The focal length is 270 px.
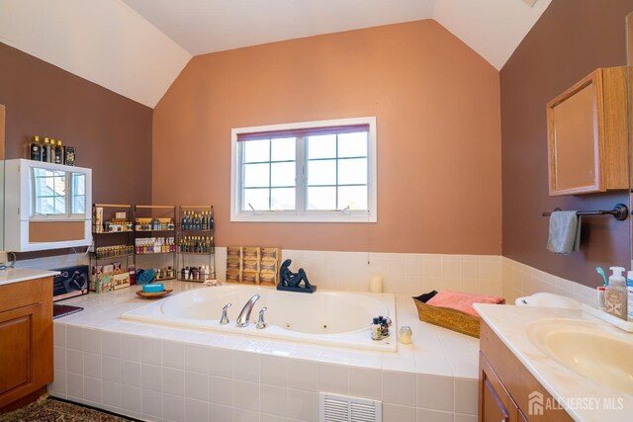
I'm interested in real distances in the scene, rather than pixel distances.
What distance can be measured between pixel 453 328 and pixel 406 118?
67.2 inches

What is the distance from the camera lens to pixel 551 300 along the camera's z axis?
4.13ft

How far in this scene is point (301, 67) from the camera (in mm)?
2598

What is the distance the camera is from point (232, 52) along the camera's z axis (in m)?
2.79

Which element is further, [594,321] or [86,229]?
[86,229]

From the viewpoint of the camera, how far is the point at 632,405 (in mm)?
529

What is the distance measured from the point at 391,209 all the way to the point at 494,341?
4.93 feet

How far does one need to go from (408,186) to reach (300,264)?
4.08 feet

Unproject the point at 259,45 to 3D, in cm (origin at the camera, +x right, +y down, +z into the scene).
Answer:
(-58, -169, 271)

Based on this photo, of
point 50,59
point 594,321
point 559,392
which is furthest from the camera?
point 50,59

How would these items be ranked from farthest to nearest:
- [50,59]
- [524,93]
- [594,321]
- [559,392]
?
[50,59] → [524,93] → [594,321] → [559,392]

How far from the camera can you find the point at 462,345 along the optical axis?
1.45 meters

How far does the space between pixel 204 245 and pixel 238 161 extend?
3.11 feet

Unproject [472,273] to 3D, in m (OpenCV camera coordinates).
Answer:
(1.31, 0.52, 2.23)

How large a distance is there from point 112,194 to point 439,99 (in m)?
3.22

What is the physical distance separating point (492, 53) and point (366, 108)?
1.04 meters

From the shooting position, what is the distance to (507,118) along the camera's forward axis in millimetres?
2047

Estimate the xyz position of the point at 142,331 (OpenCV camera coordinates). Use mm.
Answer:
(-1048, 728, 1603)

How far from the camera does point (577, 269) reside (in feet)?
4.27

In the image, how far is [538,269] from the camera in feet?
5.41

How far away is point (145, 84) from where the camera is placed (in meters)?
2.79

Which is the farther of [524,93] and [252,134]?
[252,134]
